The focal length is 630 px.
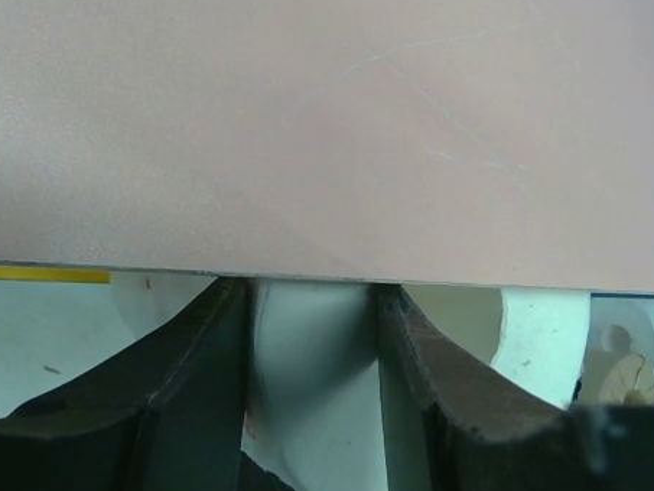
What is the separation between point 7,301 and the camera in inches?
17.82

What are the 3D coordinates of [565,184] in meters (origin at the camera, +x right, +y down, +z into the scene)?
(0.060, -0.016, 0.156)

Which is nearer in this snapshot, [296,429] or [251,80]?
[251,80]

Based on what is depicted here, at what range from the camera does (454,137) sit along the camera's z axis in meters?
0.137

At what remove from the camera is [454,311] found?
17.2cm

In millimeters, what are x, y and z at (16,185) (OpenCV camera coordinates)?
(-45, -9, 91)

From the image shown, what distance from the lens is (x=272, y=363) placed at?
134 millimetres

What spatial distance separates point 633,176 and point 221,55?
0.402 feet

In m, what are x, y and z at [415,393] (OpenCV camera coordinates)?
(0.012, 0.019, 0.083)

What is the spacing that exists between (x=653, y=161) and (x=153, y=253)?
0.146 metres

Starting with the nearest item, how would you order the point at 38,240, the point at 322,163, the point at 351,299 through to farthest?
the point at 38,240, the point at 322,163, the point at 351,299

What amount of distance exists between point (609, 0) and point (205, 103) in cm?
12.7

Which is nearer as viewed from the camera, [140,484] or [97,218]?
[140,484]

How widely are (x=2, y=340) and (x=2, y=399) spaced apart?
0.042m

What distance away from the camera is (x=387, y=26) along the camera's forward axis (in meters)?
0.129

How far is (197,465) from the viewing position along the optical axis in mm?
93

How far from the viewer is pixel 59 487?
51 mm

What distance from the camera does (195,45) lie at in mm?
106

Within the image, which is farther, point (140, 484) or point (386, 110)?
point (386, 110)

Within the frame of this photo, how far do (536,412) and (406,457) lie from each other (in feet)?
0.080

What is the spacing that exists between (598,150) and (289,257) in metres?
0.097

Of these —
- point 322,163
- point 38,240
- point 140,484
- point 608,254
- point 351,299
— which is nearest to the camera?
point 140,484

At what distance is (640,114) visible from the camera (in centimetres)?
17.5
